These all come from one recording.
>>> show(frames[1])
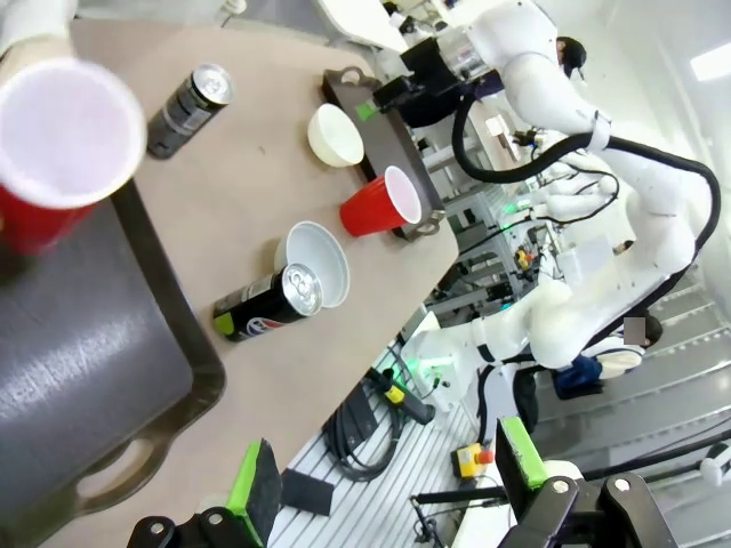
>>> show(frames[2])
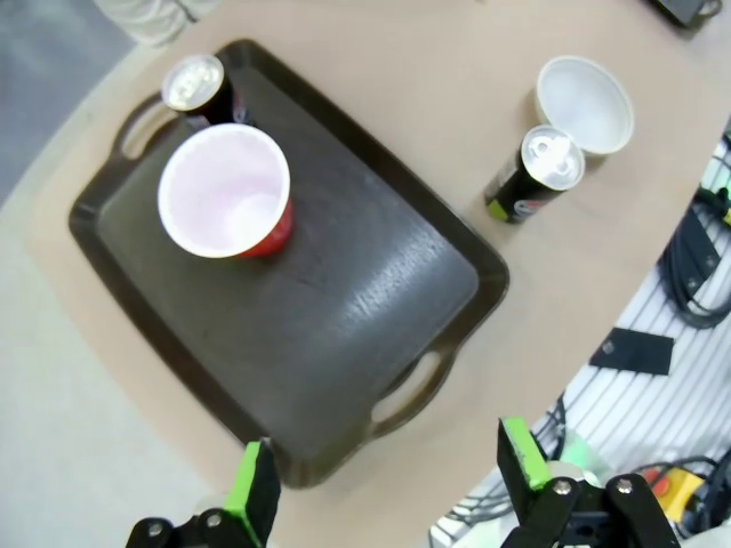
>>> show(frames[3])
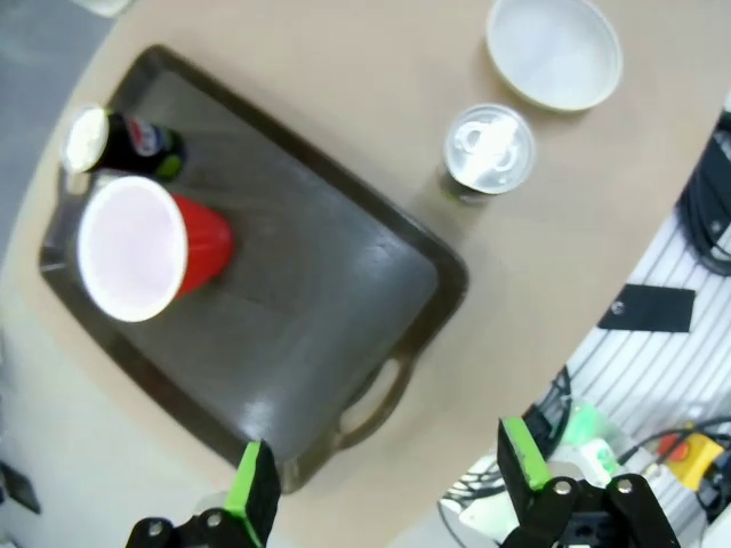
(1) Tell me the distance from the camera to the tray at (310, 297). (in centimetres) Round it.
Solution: ~35 cm
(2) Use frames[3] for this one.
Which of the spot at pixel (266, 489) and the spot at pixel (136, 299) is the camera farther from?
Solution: The spot at pixel (136, 299)
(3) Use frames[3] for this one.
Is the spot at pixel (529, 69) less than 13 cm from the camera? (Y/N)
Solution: N
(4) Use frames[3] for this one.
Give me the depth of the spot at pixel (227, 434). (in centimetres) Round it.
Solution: ~38 cm
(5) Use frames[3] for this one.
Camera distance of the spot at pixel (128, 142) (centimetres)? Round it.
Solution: ~27 cm
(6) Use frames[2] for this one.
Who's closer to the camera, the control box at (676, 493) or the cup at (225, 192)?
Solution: The cup
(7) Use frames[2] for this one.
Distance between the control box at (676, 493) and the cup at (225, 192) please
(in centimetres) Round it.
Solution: ~72 cm
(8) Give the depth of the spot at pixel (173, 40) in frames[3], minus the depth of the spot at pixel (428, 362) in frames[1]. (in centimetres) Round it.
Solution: -67 cm
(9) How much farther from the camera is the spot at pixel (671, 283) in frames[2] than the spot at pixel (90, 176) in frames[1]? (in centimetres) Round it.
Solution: 28 cm
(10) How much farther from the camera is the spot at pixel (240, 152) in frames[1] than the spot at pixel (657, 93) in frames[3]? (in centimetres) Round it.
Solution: 25 cm
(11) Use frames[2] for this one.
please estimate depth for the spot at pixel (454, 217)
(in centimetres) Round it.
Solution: ~36 cm
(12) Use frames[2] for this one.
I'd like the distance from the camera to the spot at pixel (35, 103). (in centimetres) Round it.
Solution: ~96 cm
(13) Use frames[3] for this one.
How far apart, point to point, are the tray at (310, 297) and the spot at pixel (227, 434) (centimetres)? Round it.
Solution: ~17 cm
